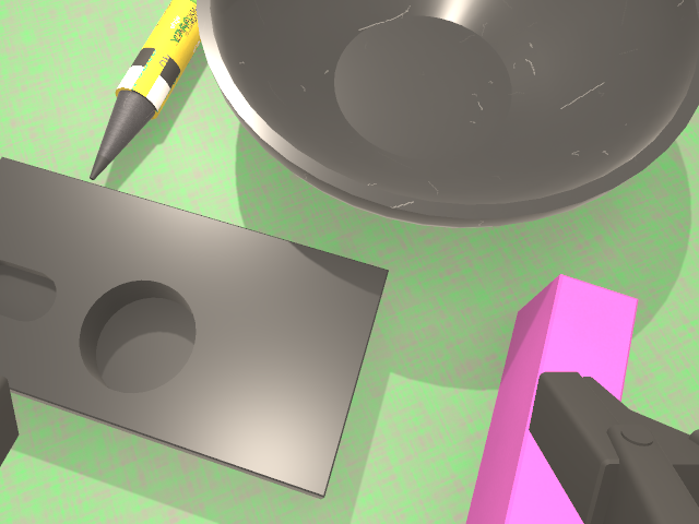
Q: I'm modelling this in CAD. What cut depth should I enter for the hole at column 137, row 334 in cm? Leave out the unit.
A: 1.8
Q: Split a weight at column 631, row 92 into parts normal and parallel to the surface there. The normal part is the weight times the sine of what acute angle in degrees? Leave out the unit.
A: 42
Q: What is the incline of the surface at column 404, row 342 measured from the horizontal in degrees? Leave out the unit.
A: 0
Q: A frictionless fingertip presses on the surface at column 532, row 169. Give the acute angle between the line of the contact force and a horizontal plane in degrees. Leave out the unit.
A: 51
